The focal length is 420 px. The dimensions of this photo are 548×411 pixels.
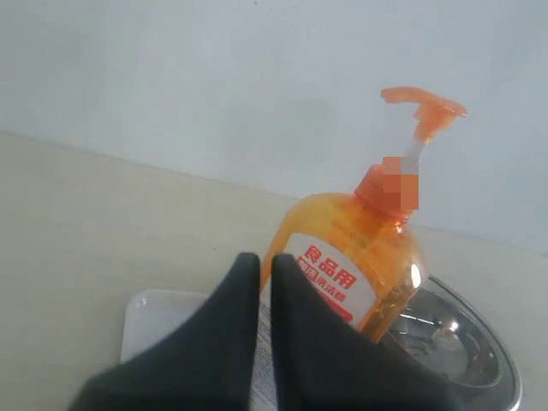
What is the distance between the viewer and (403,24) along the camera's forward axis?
2.015 ft

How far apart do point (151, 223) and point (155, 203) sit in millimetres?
50

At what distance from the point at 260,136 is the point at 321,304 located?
0.599 metres

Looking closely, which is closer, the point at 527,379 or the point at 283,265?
the point at 283,265

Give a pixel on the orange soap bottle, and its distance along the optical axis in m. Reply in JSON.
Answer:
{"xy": [337, 218], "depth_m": 0.252}

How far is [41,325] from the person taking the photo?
0.364 meters

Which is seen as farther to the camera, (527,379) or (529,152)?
(529,152)

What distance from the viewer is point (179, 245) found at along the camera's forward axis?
530mm

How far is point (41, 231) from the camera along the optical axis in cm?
46.4

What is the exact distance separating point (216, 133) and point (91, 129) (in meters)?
0.182

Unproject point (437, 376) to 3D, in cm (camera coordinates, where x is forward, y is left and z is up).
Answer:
(40.9, -15.8, -18.2)

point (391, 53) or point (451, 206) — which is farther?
point (451, 206)

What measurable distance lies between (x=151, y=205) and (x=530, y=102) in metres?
0.646

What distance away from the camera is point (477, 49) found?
25.80 inches

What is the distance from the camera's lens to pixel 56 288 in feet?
1.325

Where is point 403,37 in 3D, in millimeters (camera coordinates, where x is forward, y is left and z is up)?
(625, -193, 219)

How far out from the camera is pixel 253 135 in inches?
26.47

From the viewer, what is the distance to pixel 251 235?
0.607 meters
